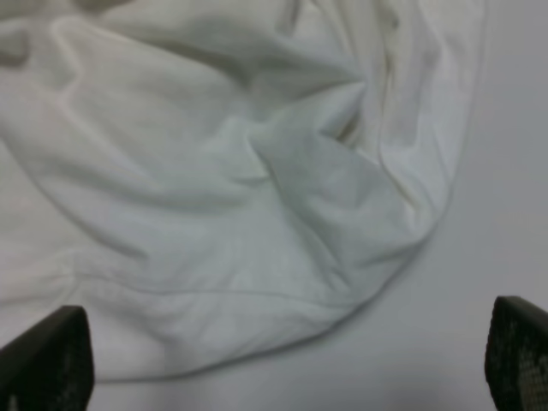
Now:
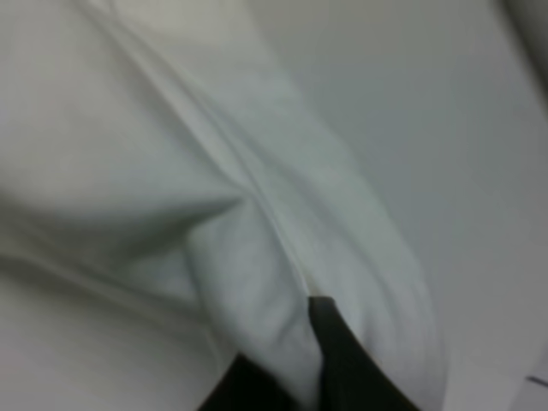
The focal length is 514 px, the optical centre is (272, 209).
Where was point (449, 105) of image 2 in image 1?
out of view
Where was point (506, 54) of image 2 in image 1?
out of view
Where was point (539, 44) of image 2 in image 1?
out of view
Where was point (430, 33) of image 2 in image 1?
out of view
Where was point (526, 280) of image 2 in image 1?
out of view
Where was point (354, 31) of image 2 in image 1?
out of view
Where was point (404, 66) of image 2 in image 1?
out of view
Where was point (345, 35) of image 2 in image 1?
out of view
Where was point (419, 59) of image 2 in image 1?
out of view
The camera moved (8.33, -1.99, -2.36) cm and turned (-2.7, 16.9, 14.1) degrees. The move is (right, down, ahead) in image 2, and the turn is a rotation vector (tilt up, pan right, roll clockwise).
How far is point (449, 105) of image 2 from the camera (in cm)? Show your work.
Same point in image 1: out of view, so can't triangulate
Depth by eye ≈ 34.5 cm
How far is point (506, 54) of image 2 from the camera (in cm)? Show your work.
Same point in image 1: out of view, so can't triangulate
Depth by eye ≈ 36.6 cm
